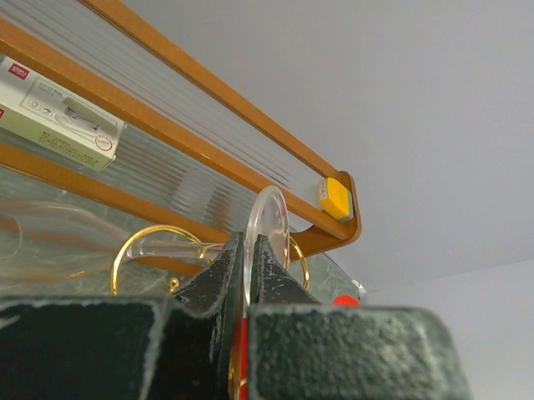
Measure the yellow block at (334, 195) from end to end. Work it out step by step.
Actual size ≈ 5.1 cm
Edges: (334, 179), (336, 219)
Apparent size = √((336 − 334)² + (219 − 179)²) = 40 px
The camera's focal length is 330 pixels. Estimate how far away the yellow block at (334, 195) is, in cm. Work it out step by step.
Depth = focal length × actual size ÷ apparent size = 330 × 5.1 ÷ 40 = 42.1 cm
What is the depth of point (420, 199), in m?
0.720
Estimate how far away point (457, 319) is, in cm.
83.5
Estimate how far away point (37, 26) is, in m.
0.208
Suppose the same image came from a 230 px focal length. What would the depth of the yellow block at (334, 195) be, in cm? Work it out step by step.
Depth = focal length × actual size ÷ apparent size = 230 × 5.1 ÷ 40 = 29.3 cm
